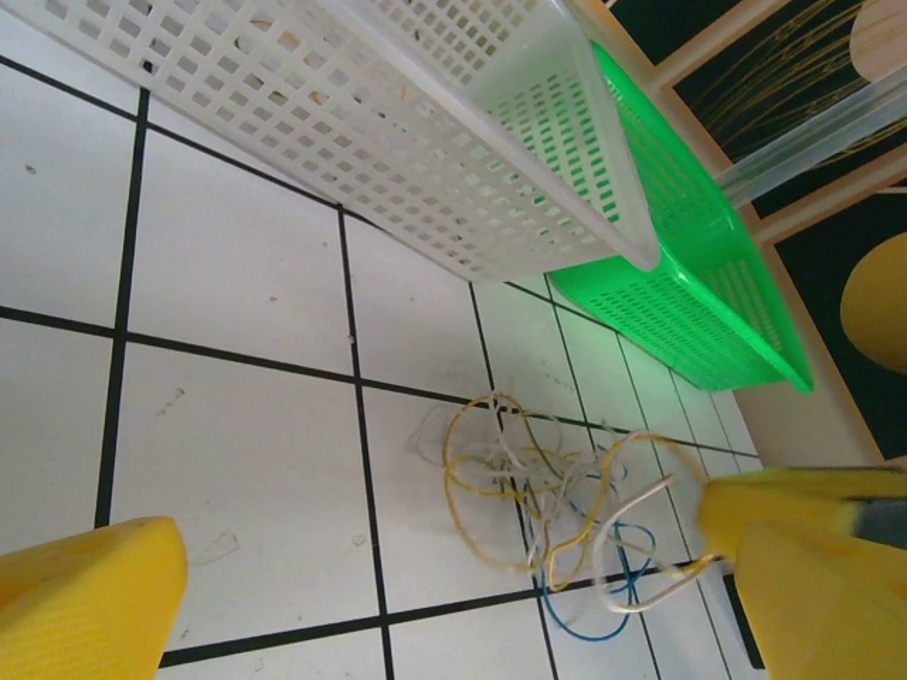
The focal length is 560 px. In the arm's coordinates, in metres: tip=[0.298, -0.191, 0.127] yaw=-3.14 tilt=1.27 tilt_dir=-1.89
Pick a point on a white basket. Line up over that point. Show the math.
White basket: pixel (427, 142)
Where the gripper would land: (161, 641)
Gap right in the image: about 0.017 m
Gap up in the image: about 0.181 m
Image right, in the arm's axes = (cos(yaw), sin(yaw)) = (cos(-3.14), sin(-3.14)) = (-1.000, -0.002)
Image up, in the arm's axes = (-sin(yaw), cos(yaw)) = (0.002, -1.000)
Move = gap right * image right + gap up * image up = 0.017 * (-1.000, -0.002) + 0.181 * (0.002, -1.000) = (-0.017, -0.181) m
New position = tip + move = (0.298, -0.191) + (-0.017, -0.181) = (0.281, -0.372) m
Length of the move = sqrt((-0.017)^2 + (-0.181)^2) = 0.182 m
Lined up before the move (within 0.02 m)? 0.182 >= 0.02, so no
